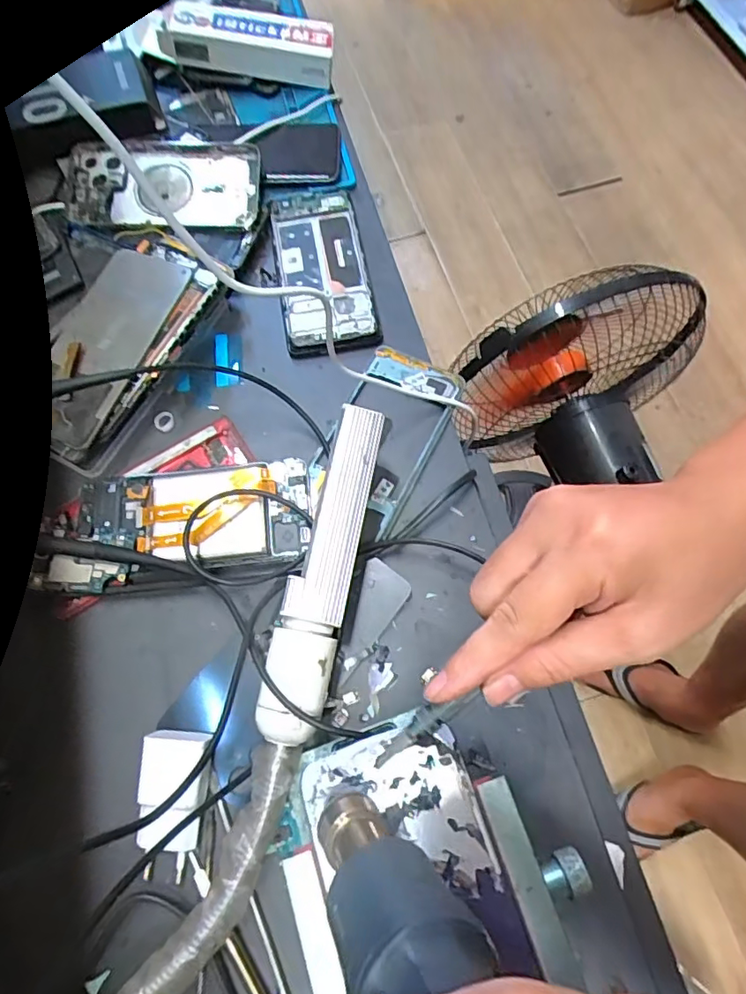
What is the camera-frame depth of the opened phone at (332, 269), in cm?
46.5
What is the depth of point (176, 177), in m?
0.478
